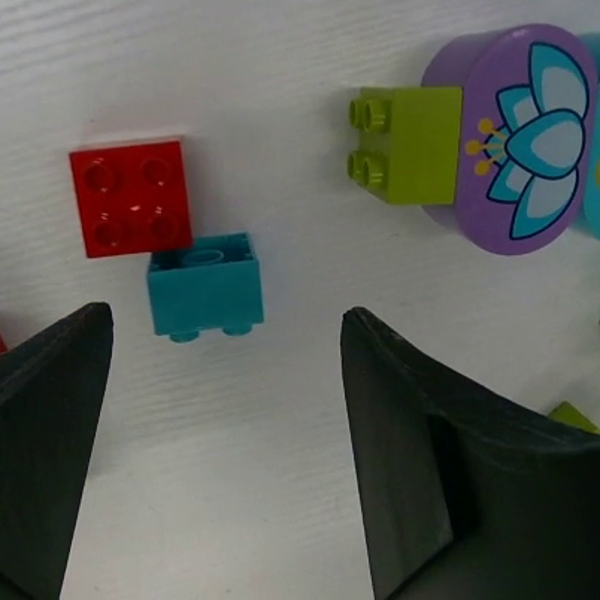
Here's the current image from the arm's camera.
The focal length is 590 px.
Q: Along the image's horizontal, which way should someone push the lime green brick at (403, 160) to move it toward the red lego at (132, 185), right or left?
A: left
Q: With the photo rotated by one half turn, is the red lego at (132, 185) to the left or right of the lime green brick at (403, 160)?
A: right
